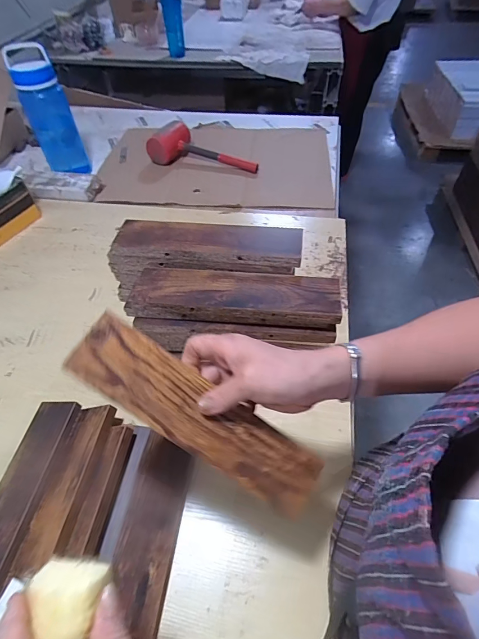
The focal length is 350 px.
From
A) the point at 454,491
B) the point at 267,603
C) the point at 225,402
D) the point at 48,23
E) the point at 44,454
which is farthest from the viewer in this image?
the point at 48,23

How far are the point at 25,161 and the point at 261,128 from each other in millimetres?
746

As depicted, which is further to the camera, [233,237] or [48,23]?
[48,23]

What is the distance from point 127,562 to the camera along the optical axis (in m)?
0.365

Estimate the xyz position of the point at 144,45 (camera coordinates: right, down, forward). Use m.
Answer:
(-0.543, -1.561, 2.005)

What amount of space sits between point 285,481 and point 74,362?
0.704ft

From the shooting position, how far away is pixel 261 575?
381mm

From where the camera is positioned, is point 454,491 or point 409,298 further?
point 409,298

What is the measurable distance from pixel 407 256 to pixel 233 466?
6.703ft

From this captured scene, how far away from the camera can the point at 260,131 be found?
1161 millimetres

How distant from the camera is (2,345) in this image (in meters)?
0.597

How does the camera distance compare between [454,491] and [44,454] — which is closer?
[454,491]

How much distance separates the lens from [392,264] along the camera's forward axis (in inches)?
78.98

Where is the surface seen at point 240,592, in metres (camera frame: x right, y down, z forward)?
(0.001, 0.288, 0.373)

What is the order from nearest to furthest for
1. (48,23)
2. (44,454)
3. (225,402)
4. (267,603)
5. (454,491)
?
(454,491)
(225,402)
(267,603)
(44,454)
(48,23)

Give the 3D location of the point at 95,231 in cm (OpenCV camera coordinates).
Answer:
(-32.4, -19.8, 79.4)

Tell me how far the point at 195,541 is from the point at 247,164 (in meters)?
0.889

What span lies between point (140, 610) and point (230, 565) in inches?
3.86

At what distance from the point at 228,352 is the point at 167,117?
1.245 meters

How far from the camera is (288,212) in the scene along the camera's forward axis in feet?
2.679

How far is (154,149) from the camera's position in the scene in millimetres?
989

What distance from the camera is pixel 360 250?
2.104 metres

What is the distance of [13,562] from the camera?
0.379 meters
